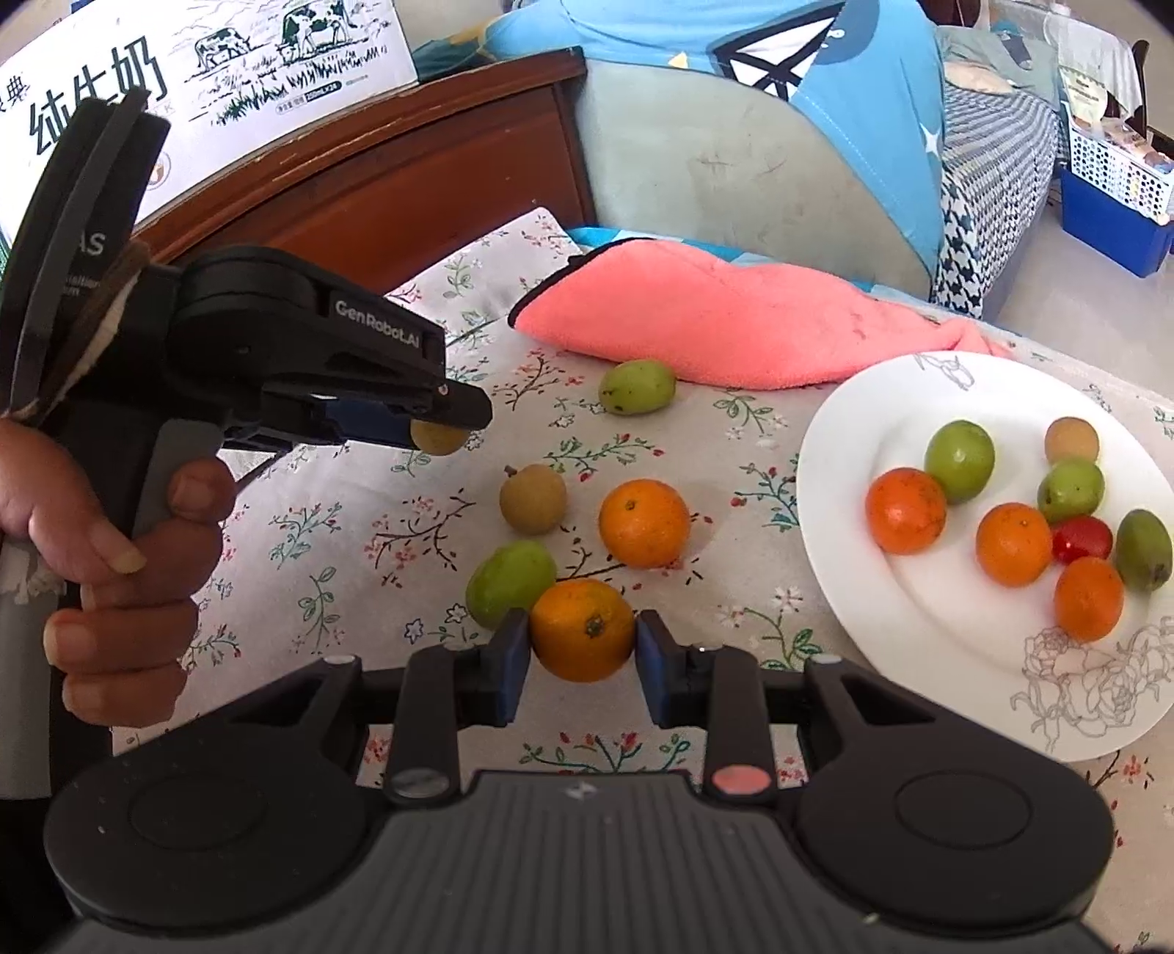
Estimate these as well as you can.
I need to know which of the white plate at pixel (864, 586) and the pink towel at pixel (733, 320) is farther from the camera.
the pink towel
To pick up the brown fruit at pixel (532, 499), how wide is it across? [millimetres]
28 millimetres
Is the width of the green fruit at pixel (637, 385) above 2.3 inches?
no
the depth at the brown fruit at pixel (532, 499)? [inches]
9 inches
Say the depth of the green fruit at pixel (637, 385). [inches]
10 inches
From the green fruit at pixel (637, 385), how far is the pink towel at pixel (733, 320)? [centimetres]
7 centimetres
